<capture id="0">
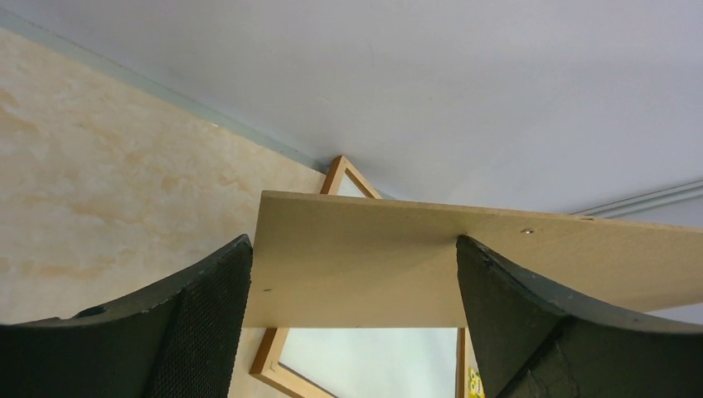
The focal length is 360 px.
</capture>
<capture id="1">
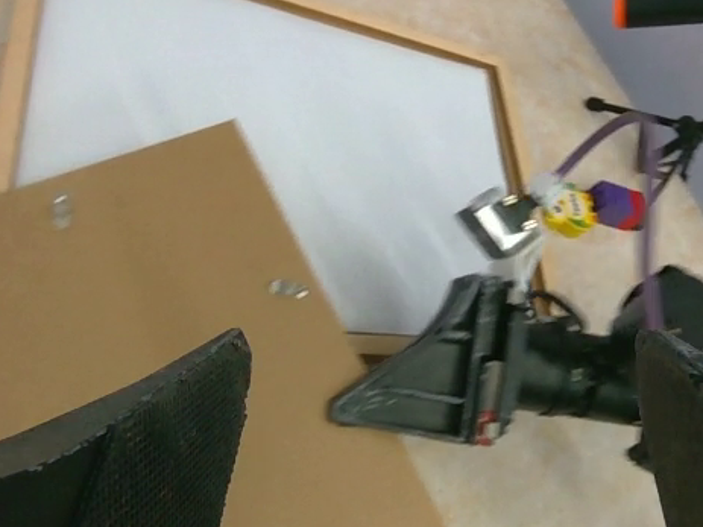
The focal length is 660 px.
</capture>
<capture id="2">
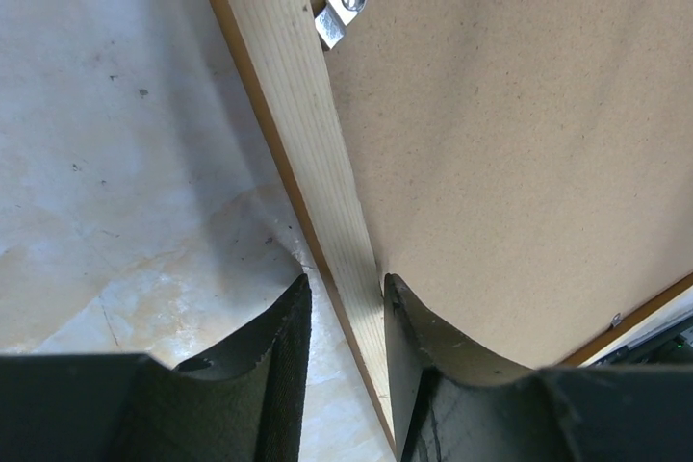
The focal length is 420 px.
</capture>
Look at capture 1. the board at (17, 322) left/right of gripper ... Left
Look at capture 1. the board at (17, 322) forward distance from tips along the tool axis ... 10.7 centimetres
